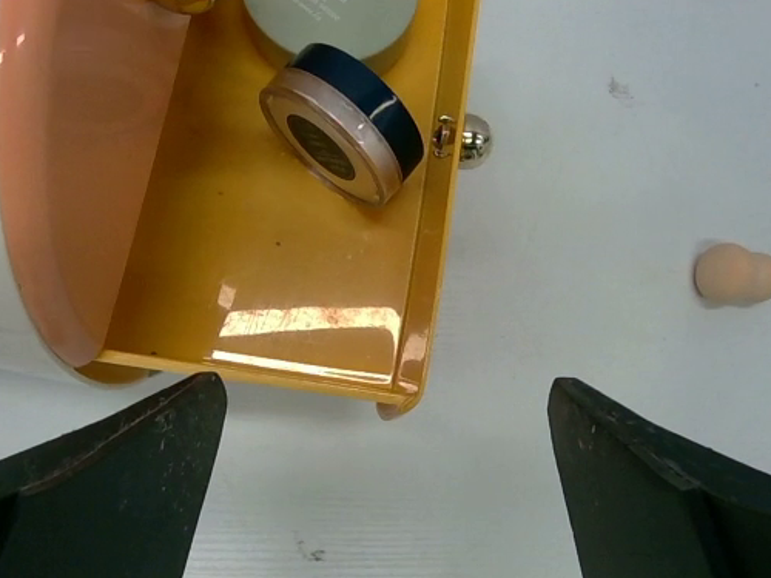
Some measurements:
Consider two claims. First: the sponge is farther from the lens than the dark round compact. Second: the dark round compact is farther from the lens than the sponge. Which one is wrong, the first claim or the second claim? Answer: the second claim
If the arm on the image's right takes whichever of the two is further right, which does it take, the dark round compact or the sponge? Answer: the sponge
With 12 o'clock as straight ahead, which is closer to the direction of the sponge for a viewer at the camera looking where it looks: 9 o'clock or 3 o'clock? Answer: 3 o'clock
If the screen darkens row by row starting at the bottom, which of the dark round compact or the sponge goes dark first? Answer: the sponge
